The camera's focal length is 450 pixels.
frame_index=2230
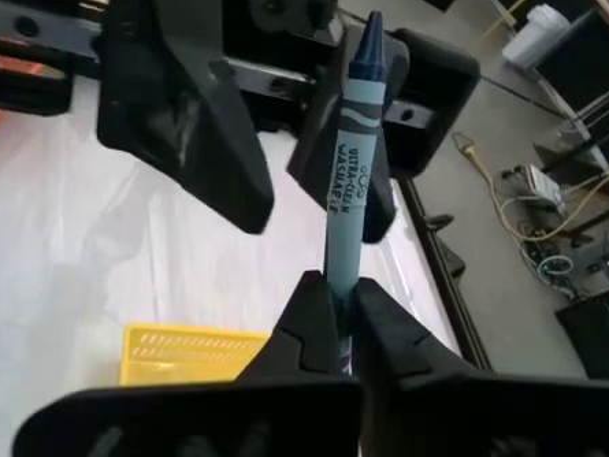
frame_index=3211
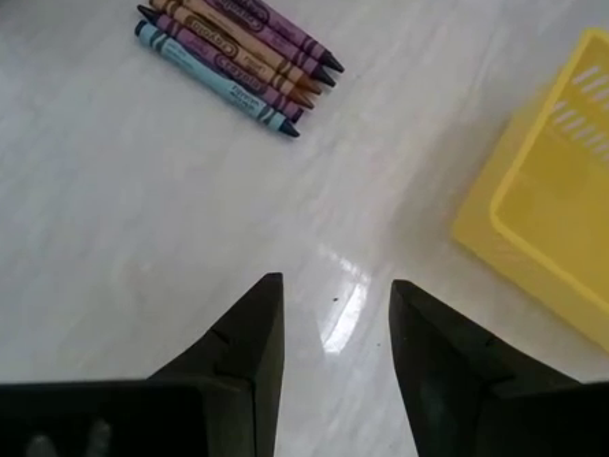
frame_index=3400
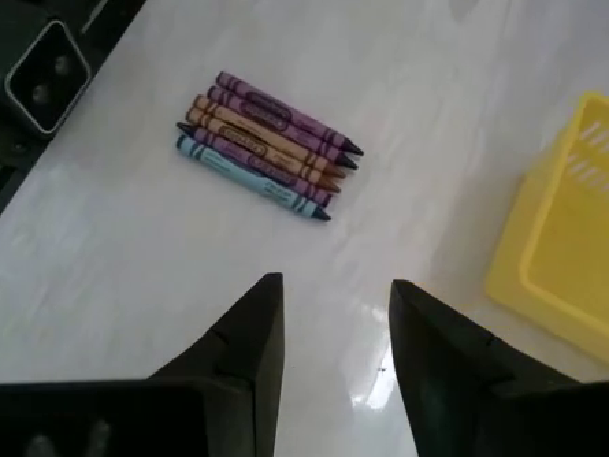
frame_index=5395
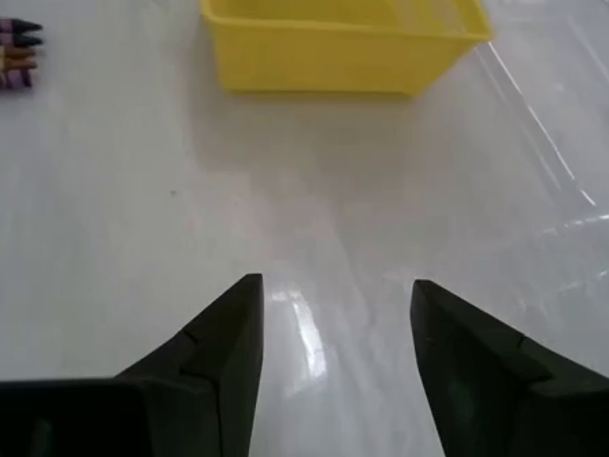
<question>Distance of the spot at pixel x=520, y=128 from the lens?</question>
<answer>Around 29.3 centimeters.</answer>
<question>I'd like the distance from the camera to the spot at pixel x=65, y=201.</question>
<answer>Around 19.9 centimeters.</answer>
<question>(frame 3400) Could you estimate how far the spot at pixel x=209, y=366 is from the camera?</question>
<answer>Around 6.2 centimeters.</answer>
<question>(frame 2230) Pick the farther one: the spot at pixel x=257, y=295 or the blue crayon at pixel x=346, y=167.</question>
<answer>The spot at pixel x=257, y=295.</answer>
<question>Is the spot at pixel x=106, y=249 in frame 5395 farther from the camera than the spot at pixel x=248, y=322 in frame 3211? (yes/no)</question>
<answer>Yes.</answer>
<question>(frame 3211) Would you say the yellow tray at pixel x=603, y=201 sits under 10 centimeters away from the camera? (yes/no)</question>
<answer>No.</answer>
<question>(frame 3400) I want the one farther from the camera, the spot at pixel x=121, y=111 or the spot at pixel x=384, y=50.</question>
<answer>The spot at pixel x=384, y=50.</answer>
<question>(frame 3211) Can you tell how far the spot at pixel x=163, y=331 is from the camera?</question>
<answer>Around 19.4 centimeters.</answer>
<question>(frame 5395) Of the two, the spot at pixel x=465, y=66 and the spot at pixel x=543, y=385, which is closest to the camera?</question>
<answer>The spot at pixel x=543, y=385.</answer>
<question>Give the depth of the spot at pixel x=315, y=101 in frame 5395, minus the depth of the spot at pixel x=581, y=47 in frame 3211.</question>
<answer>6.5 centimeters.</answer>
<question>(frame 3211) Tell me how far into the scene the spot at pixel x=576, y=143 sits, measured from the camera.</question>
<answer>Around 24.9 centimeters.</answer>
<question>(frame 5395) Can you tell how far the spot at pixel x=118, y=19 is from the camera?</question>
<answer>Around 25.6 centimeters.</answer>
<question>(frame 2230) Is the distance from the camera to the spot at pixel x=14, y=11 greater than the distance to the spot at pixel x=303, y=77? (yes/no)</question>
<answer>No.</answer>
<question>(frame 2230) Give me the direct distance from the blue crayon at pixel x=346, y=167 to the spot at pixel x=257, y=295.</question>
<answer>Around 42.4 centimeters.</answer>
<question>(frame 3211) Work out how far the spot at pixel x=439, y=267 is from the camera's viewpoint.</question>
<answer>Around 23.1 centimeters.</answer>
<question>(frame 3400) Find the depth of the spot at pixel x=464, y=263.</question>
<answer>Around 24.8 centimeters.</answer>
